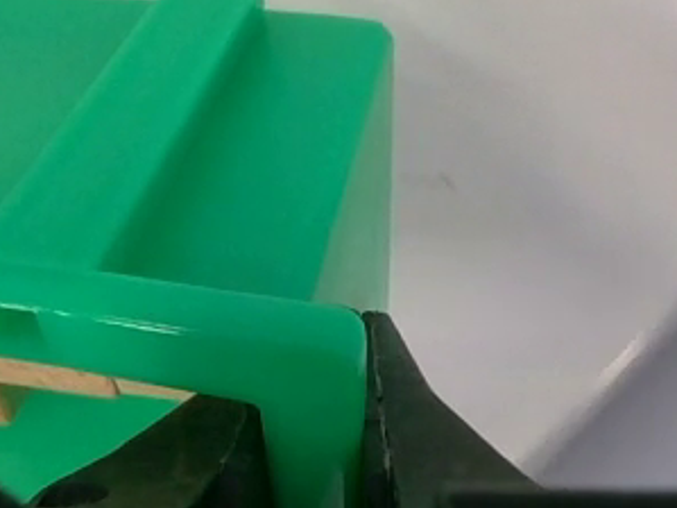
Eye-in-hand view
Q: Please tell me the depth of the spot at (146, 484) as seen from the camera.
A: About 3.1 inches.
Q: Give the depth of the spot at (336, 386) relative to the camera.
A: About 3.7 inches.
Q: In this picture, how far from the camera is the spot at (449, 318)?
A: About 13.1 inches.
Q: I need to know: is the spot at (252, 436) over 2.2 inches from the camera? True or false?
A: True.
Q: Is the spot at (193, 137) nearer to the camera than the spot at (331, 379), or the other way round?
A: The spot at (331, 379).
